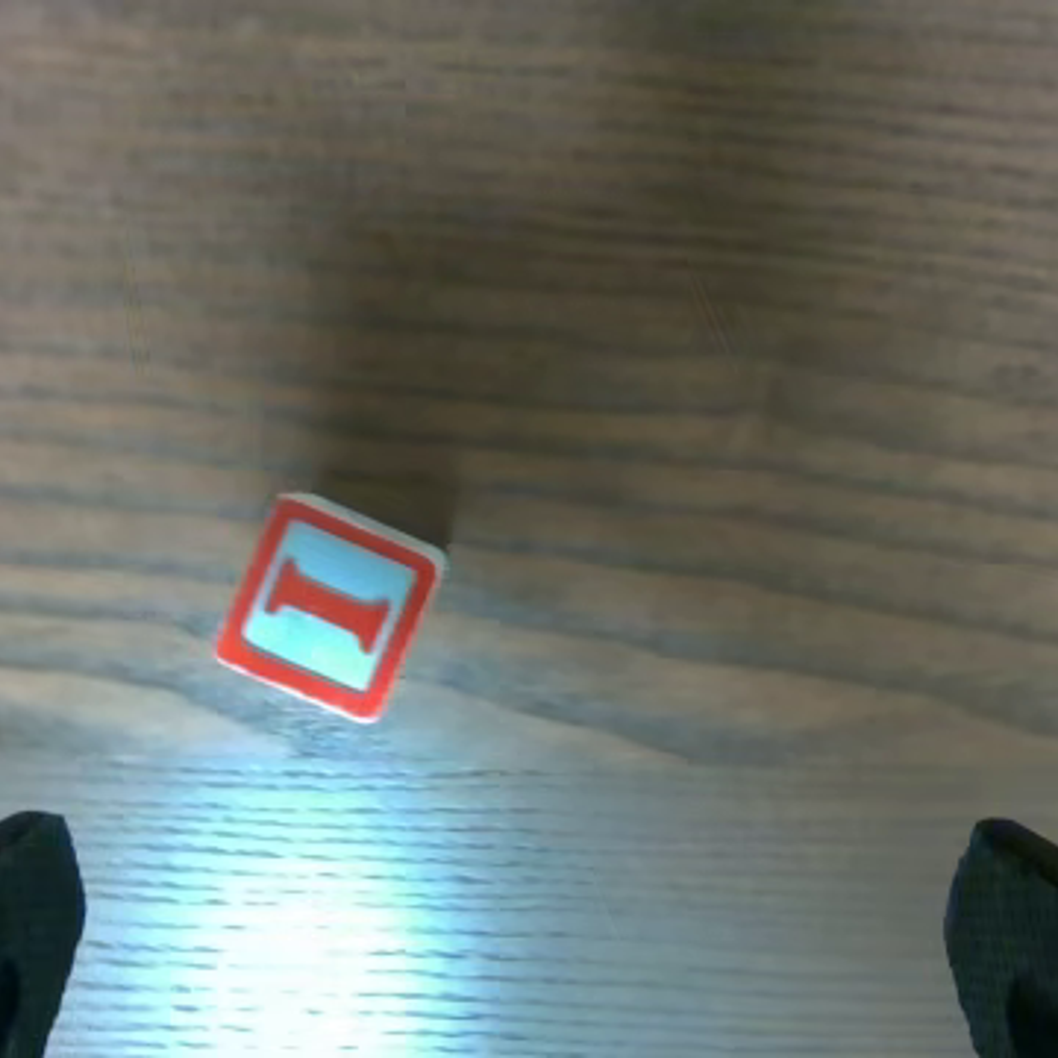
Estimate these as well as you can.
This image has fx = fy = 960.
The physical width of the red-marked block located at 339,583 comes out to 2.8 centimeters.
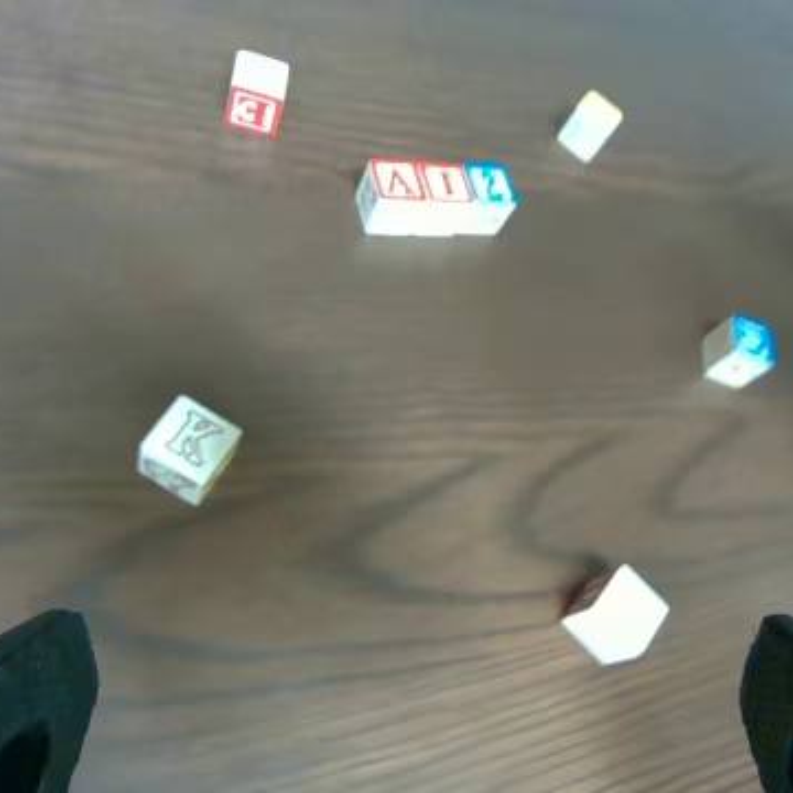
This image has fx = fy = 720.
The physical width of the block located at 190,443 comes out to 3.2 centimeters.
